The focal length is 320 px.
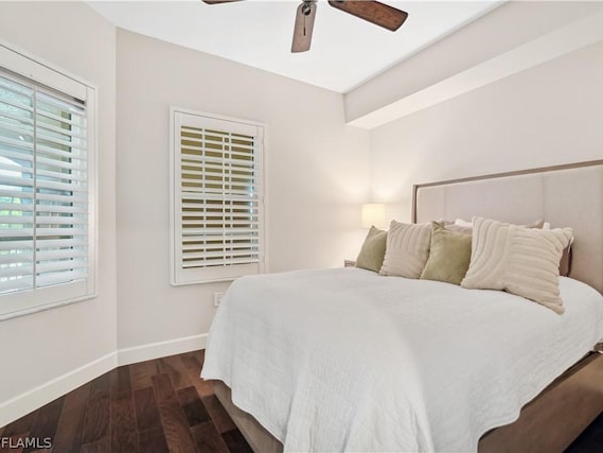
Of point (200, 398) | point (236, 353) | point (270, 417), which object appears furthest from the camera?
point (200, 398)

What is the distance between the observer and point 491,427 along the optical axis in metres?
1.01

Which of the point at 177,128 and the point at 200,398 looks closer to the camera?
the point at 200,398

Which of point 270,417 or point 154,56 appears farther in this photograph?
point 154,56

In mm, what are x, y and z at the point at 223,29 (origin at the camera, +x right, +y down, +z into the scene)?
(-607, -1540, 2534)

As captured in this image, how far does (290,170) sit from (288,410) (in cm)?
251

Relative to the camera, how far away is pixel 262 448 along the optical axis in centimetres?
141

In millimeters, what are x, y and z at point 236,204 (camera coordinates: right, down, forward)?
(-596, -209, 3021)

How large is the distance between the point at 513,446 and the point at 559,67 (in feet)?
8.01

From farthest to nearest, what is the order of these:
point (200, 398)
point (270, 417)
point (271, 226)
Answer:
point (271, 226) > point (200, 398) > point (270, 417)

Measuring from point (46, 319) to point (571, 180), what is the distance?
11.3ft

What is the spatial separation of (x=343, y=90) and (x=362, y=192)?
1.19 m

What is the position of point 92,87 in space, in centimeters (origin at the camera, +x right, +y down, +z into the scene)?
(-146, -98, 233)

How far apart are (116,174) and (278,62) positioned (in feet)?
5.67

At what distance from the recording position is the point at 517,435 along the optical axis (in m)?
1.15

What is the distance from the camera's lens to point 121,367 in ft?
8.24

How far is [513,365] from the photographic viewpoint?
3.62 feet

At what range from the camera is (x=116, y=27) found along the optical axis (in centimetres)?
253

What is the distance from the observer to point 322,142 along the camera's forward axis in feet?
11.8

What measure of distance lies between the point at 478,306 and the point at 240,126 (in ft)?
8.20

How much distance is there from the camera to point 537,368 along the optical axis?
122 centimetres

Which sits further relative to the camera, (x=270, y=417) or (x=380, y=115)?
(x=380, y=115)

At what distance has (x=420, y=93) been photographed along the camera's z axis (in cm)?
283
